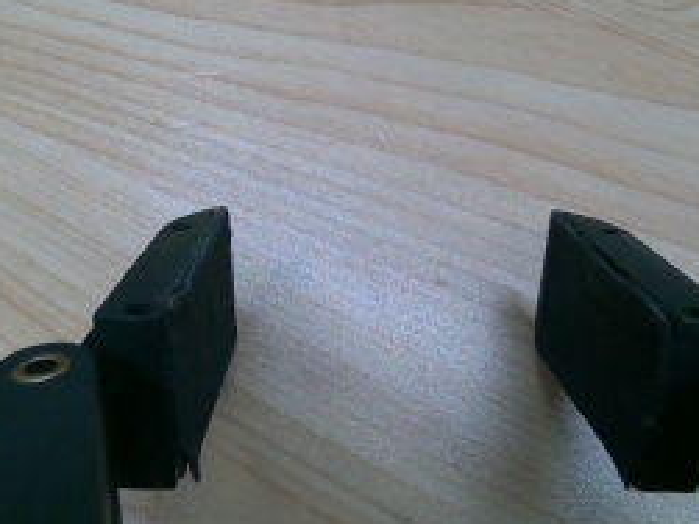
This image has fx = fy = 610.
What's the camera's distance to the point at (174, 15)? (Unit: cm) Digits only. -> 14.3
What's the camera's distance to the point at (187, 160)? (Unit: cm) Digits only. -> 12.4
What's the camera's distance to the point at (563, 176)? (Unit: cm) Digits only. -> 12.4
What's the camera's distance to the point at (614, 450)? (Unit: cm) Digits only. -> 7.6
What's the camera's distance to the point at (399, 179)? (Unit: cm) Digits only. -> 12.2
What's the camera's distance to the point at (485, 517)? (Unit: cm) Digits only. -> 9.4
